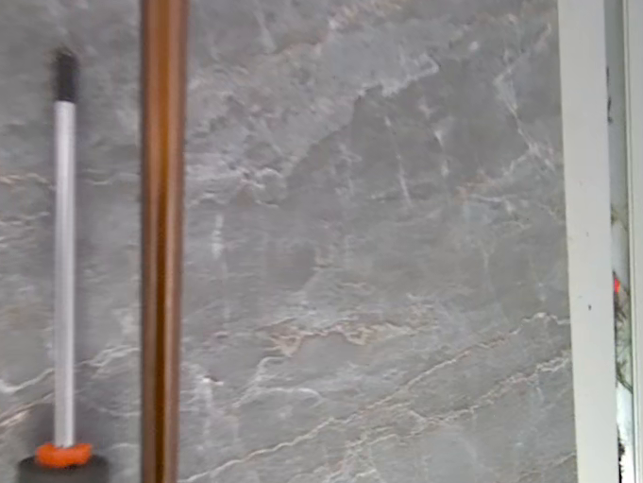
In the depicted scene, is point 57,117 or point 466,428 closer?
point 57,117

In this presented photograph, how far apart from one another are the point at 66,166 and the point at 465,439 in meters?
0.15

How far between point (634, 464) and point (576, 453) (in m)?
0.06

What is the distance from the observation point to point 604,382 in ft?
0.86

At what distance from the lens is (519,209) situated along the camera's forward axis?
0.24m

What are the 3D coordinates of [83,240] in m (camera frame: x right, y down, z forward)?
(-0.066, -0.001, 0.169)

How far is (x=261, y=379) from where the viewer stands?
0.19 meters

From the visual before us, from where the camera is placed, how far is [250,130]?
7.62 inches

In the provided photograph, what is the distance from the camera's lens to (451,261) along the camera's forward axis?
0.736 feet

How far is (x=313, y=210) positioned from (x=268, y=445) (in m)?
0.07

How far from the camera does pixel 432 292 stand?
22.1 centimetres

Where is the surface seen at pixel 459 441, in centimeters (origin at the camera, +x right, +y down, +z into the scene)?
(4.3, 6.3, 22.5)

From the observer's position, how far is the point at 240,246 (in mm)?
191

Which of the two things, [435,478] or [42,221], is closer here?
[42,221]

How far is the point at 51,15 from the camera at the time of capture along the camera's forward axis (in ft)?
0.55

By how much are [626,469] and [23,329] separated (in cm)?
24.8

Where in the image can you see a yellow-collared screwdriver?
[163,178]

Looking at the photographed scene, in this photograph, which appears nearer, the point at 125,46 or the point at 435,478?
the point at 125,46
